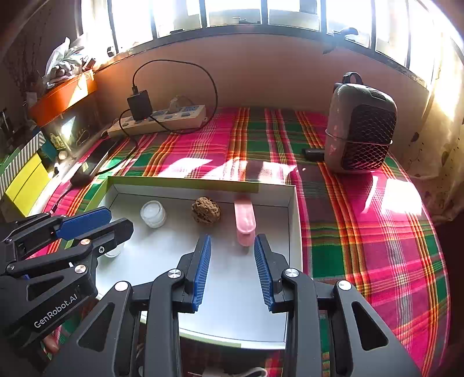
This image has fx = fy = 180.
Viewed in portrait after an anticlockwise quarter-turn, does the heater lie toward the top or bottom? Top
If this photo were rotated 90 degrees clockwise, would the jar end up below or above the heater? Above
